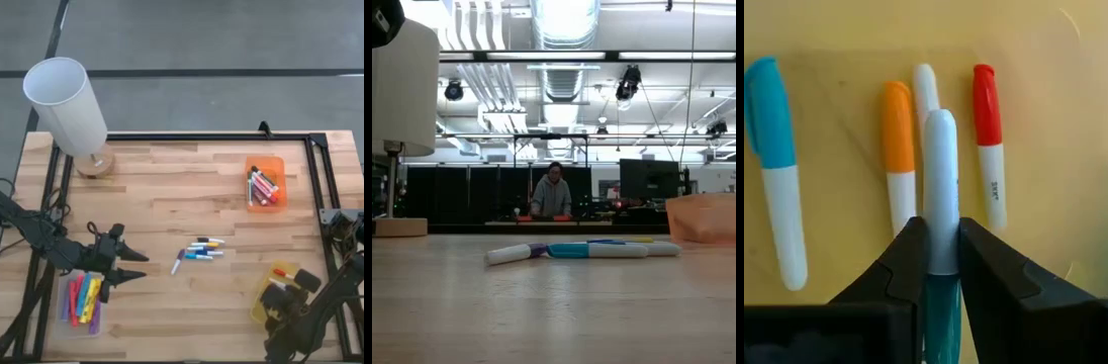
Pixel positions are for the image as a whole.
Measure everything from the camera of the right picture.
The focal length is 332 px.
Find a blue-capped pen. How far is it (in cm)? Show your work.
Position in the image: (774, 167)
Edge pixels: (756, 60), (798, 289)
Apparent span = √((798 - 756)² + (289 - 60)²) = 233 px
Physical span ≈ 9.0 cm
Distance = focal length × physical span / apparent span = 332 × 9.0 / 233 = 12.8 cm
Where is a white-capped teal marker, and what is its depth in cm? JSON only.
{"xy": [938, 192], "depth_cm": 10.0}
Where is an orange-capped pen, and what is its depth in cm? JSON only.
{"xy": [896, 152], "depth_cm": 14.0}
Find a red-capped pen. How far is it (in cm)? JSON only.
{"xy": [988, 142], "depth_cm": 16.4}
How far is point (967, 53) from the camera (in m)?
0.161
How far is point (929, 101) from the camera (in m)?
0.147
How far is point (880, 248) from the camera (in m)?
0.160
